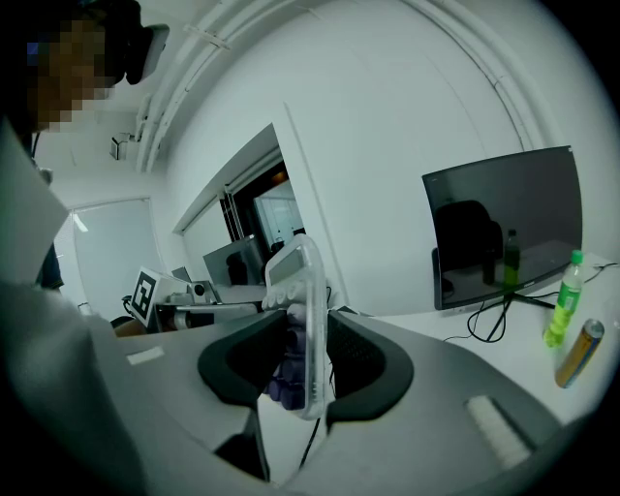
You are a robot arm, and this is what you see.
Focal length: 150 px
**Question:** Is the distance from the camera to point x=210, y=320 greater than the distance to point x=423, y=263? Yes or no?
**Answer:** no

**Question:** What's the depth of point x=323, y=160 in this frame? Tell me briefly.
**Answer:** Depth: 58.9 cm.

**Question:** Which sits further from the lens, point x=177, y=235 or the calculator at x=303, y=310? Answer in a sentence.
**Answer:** Point x=177, y=235 is farther.

